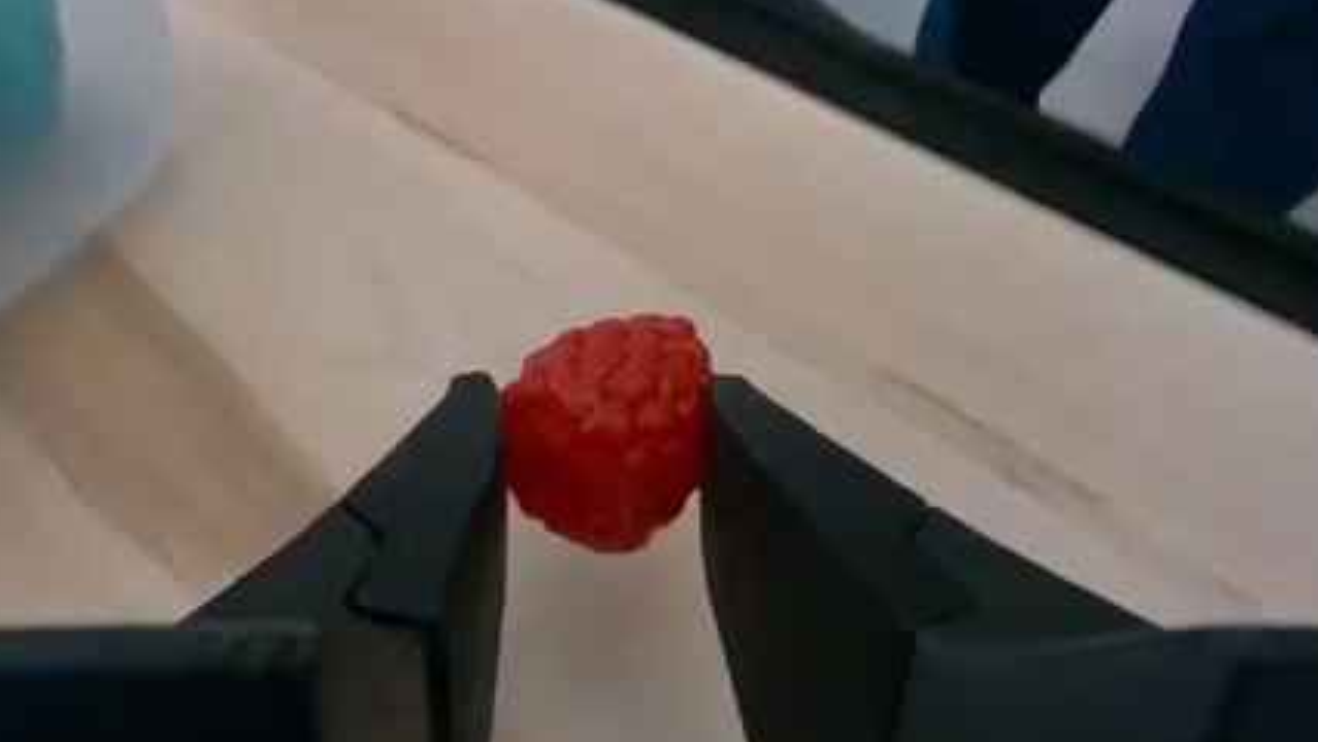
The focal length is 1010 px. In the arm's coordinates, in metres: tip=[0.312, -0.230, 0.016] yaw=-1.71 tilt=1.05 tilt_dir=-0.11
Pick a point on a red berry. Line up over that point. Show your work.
Red berry: pixel (607, 428)
Going straight down, the gripper lands at: (618, 429)
Offset right in the picture: about -0.001 m
Offset up in the picture: about -0.007 m
Picture right, in the arm's axes = (cos(yaw), sin(yaw)) = (cos(-1.71), sin(-1.71)) = (-0.139, -0.990)
Picture up, in the arm's axes = (-sin(yaw), cos(yaw)) = (0.990, -0.139)
Move = offset right * picture right + offset up * picture up = -0.001 * (-0.139, -0.990) + (-0.007) * (0.990, -0.139) = (-0.007, 0.002) m
Target = tip + move = (0.312, -0.230) + (-0.007, 0.002) = (0.305, -0.228) m
Distance to move = sqrt((-0.007)^2 + 0.002^2) = 0.007 m
Lined up before the move (within 0.02 m)? 0.007 < 0.02, so yes
